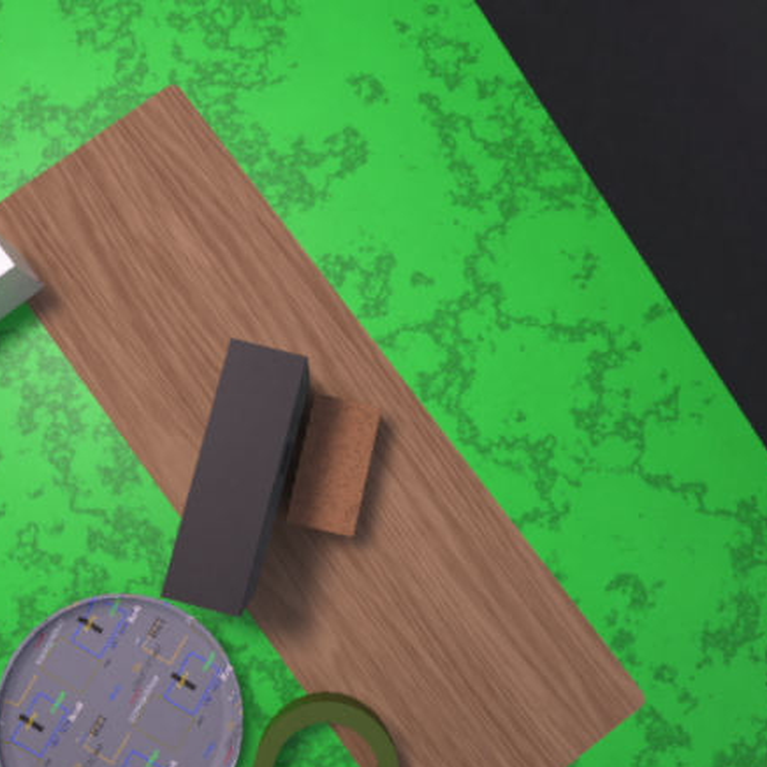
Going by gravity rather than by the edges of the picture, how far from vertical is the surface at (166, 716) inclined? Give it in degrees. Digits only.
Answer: 90
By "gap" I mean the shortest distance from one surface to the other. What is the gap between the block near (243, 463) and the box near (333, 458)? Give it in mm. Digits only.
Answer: 7
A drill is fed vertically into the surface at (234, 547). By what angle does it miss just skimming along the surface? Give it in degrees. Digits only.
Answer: 90
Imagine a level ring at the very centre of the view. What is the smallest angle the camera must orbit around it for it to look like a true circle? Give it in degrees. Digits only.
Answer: 10
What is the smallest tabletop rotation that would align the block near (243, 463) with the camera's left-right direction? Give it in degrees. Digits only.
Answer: 76
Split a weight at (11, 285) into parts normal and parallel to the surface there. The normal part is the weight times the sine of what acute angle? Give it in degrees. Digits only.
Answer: 0
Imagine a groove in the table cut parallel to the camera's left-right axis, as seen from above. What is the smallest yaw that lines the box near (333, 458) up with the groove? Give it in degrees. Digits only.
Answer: 78
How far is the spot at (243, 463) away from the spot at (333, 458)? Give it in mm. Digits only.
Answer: 84
